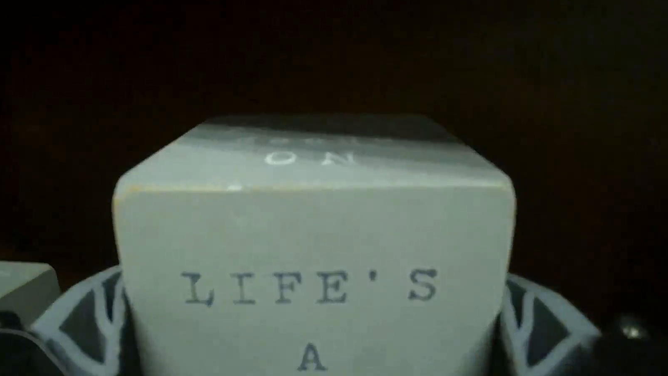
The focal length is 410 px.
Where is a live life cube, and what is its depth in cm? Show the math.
Position in the image: (314, 263)
Opposite edges: (128, 295), (503, 292)
Apparent span = sqrt((503 - 128)^2 + (295 - 292)^2) = 375 px
Actual span ≈ 7.9 cm
Distance = focal length * actual span / apparent span = 410 * 7.9 / 375 = 8.6 cm
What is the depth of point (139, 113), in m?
0.396
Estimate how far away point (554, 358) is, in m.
0.067
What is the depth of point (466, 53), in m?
0.249
